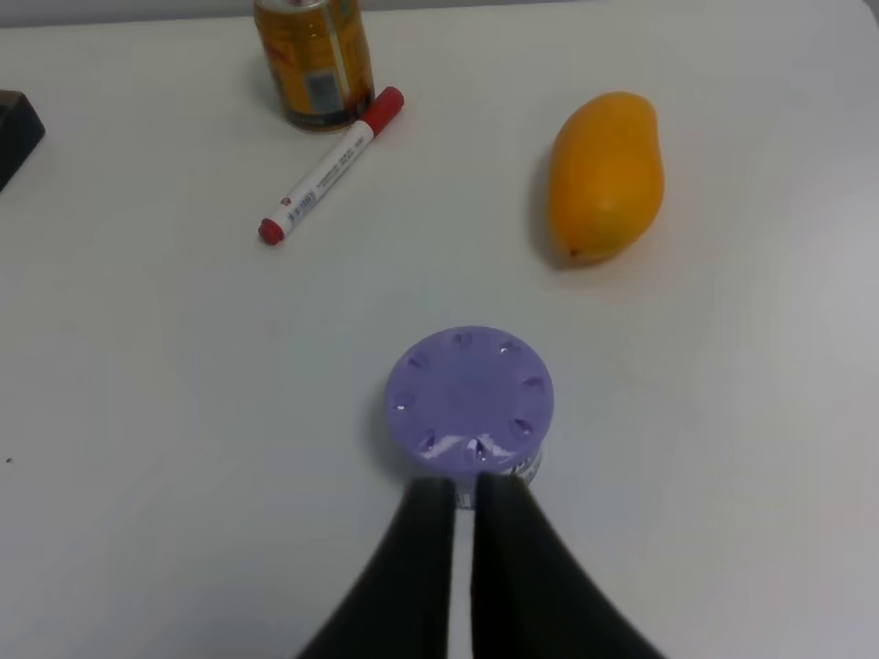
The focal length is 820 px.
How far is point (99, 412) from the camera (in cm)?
43.2
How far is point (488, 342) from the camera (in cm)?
36.4
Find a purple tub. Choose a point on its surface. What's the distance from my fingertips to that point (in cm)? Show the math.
Where the fingertips would meet: pixel (468, 546), depth ≈ 12.0 cm
Purple tub: pixel (469, 398), depth ≈ 34.9 cm
Forward = object depth - fingertip depth = 34.9 - 12.0 = 22.9 cm
Right of the fingertips ≈ 0.9 cm
Down from the fingertips ≈ -0.4 cm
Total distance = sqrt(forward^2 + right^2 + down^2) = sqrt(22.9^2 + 0.9^2 + (-0.4)^2) = 22.9 cm
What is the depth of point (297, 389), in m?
0.429
